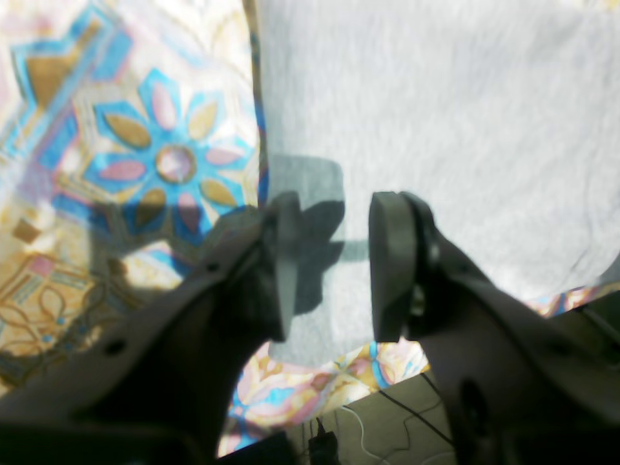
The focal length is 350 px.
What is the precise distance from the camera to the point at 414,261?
0.290ft

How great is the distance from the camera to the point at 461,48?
180 millimetres

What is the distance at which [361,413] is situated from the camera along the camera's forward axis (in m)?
1.138

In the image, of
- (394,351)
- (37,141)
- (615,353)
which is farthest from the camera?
(615,353)

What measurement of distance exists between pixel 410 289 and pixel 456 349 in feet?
0.060

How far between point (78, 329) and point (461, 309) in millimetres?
163

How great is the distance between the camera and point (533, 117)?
199 millimetres

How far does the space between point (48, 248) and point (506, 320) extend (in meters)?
0.172

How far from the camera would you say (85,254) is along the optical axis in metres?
0.160

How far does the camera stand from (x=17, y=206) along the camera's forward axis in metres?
0.151

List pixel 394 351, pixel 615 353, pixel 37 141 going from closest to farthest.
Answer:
pixel 37 141
pixel 394 351
pixel 615 353

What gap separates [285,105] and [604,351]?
76.28 inches

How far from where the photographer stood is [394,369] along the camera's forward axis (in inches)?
8.51

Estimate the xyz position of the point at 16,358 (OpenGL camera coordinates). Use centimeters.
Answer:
(-12.3, -5.3, -16.0)

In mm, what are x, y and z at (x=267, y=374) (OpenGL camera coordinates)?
(-23, -78, -194)

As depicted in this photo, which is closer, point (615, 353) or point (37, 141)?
point (37, 141)

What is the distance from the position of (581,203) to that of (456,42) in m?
0.136

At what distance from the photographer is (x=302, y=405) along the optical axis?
205 millimetres

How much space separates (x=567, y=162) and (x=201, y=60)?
220mm

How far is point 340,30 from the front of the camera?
0.543 ft

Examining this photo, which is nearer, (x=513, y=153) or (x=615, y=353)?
(x=513, y=153)

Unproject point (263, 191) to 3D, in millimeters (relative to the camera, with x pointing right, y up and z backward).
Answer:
(-22, 20, -173)

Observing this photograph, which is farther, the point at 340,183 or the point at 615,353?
the point at 615,353
